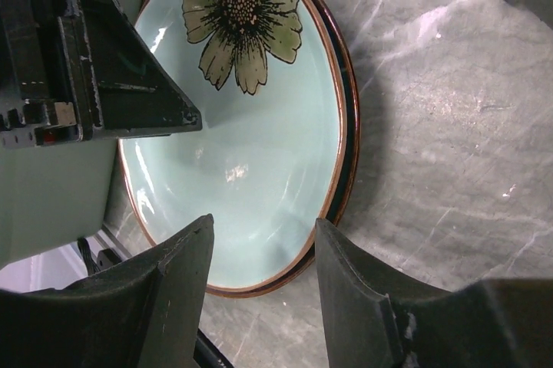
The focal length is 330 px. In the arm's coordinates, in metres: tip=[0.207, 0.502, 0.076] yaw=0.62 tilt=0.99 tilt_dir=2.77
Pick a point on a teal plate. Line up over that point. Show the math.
Teal plate: pixel (250, 170)
Going straight down, the gripper lands at: (303, 214)
Gap right in the image: about -0.044 m
Gap up in the image: about 0.021 m
Image right, in the arm's axes = (cos(yaw), sin(yaw)) = (cos(0.62), sin(0.62)) = (0.814, 0.581)
Image up, in the arm's axes = (-sin(yaw), cos(yaw)) = (-0.581, 0.814)
Move = gap right * image right + gap up * image up = -0.044 * (0.814, 0.581) + 0.021 * (-0.581, 0.814) = (-0.048, -0.008) m
New position = tip + move = (0.207, 0.502) + (-0.048, -0.008) = (0.159, 0.494) m
Distance to move = sqrt((-0.048)^2 + (-0.008)^2) = 0.049 m
Lined up before moving (within 0.02 m)? 0.049 >= 0.02, so no
